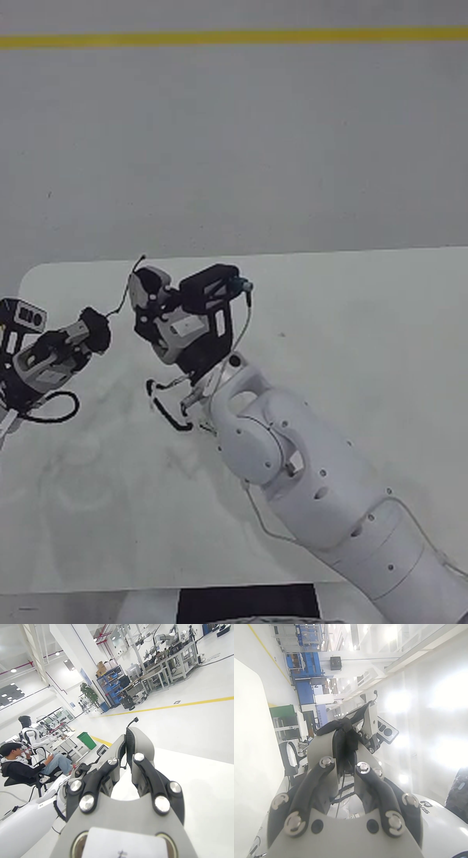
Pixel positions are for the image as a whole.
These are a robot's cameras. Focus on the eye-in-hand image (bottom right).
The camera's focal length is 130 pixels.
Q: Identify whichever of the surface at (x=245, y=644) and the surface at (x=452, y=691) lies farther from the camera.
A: surface at (x=452, y=691)
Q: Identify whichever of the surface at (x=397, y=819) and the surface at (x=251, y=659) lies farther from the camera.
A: surface at (x=251, y=659)
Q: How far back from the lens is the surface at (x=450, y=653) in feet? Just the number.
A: 13.5
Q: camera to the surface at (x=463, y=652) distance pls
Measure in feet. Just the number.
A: 12.6
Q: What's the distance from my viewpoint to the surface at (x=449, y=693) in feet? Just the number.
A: 14.2
